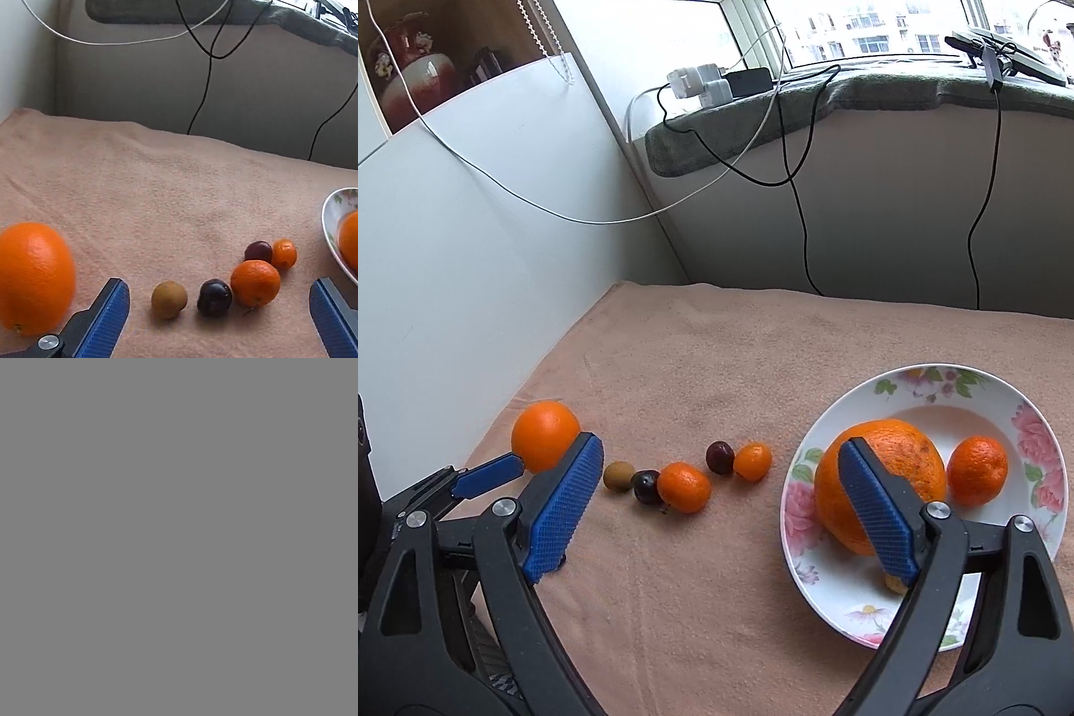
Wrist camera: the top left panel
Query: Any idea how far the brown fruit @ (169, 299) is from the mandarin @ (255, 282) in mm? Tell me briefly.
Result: A straight line from the brown fruit @ (169, 299) to the mandarin @ (255, 282) would be 61 mm long.
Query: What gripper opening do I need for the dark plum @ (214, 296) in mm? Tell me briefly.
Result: From the image, the width of the dark plum @ (214, 296) is estimated at 24 mm.
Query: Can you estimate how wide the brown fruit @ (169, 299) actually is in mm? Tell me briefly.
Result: The brown fruit @ (169, 299) is roughly 25 mm across.
